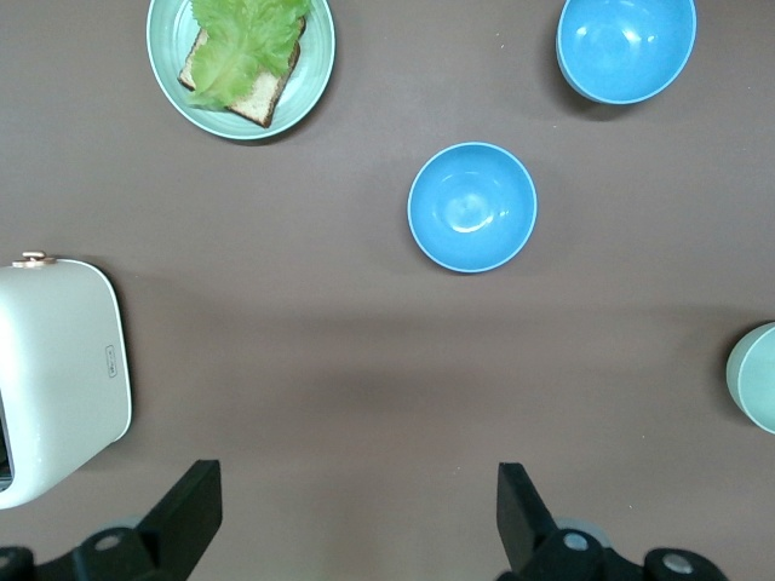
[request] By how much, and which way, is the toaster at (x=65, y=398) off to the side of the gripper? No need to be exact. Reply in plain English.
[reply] To line the gripper up with the toaster at (x=65, y=398), it needs to move 0.31 meters left.
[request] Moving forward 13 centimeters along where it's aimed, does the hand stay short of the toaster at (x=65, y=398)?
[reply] Yes.
